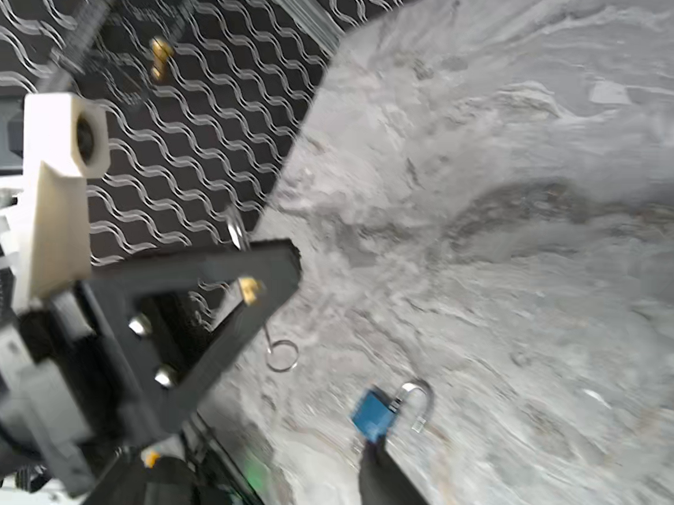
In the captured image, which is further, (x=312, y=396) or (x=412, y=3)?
(x=412, y=3)

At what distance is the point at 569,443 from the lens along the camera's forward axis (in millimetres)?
312

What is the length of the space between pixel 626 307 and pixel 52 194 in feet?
1.215

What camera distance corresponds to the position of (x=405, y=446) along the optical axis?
377mm

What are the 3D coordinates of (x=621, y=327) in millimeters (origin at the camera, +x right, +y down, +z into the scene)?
(192, 49, 324)

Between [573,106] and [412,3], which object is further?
[412,3]

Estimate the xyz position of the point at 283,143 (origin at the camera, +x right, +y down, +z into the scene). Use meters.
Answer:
(-0.116, -0.210, 0.793)

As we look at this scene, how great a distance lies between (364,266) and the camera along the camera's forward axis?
49.6 centimetres

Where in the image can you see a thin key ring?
(280, 356)

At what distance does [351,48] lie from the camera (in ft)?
2.423

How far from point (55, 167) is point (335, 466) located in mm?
380

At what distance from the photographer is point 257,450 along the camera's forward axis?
484 millimetres

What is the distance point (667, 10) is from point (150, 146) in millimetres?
627

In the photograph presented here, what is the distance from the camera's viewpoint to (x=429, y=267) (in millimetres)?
438

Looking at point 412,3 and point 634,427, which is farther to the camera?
point 412,3

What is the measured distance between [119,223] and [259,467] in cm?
41.2

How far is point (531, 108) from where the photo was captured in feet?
1.450

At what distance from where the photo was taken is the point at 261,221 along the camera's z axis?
0.700 meters
